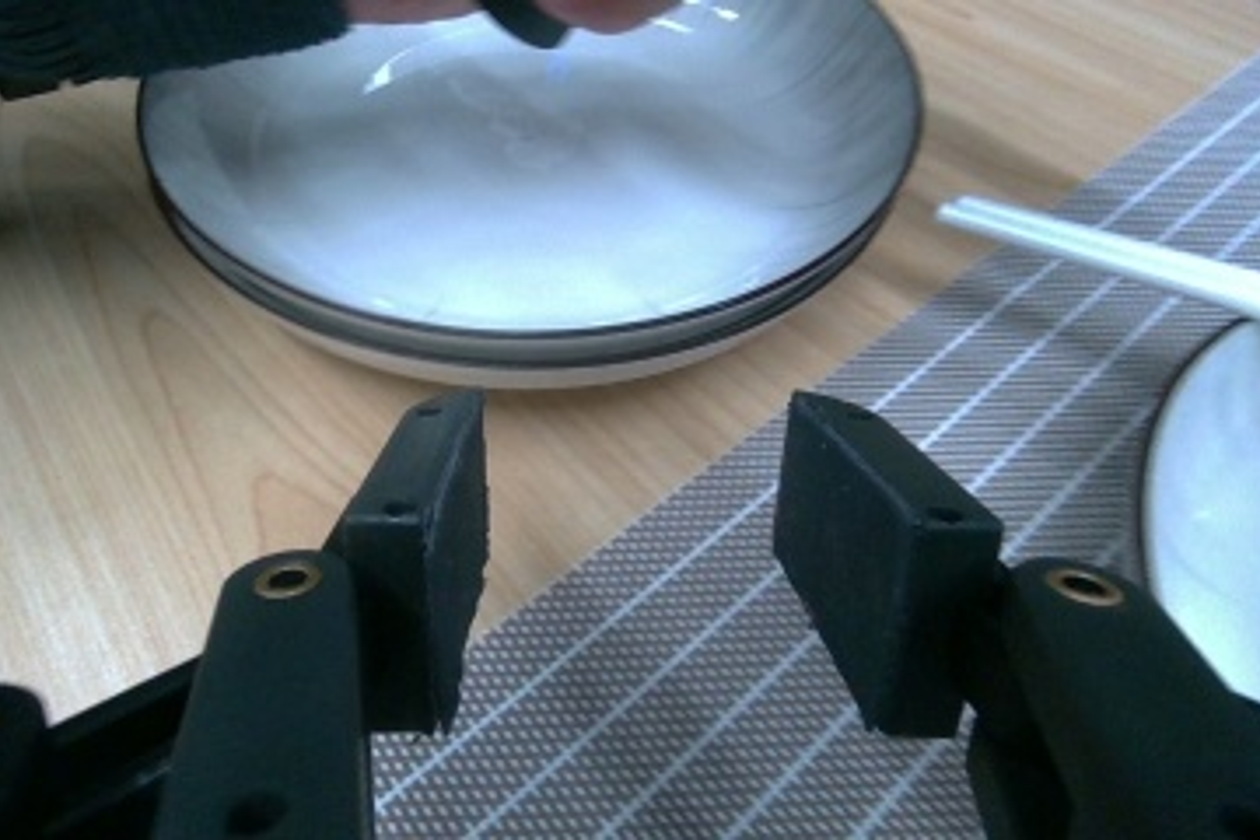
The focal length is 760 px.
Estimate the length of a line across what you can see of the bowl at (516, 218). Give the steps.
Actual size ≈ 14.4 cm
Edges: (174, 223), (901, 178)
Size in pixels = √((901 − 174)² + (223 − 178)²) = 728 px
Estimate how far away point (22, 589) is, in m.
0.143
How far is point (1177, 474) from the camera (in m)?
0.130
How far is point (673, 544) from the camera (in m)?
0.148
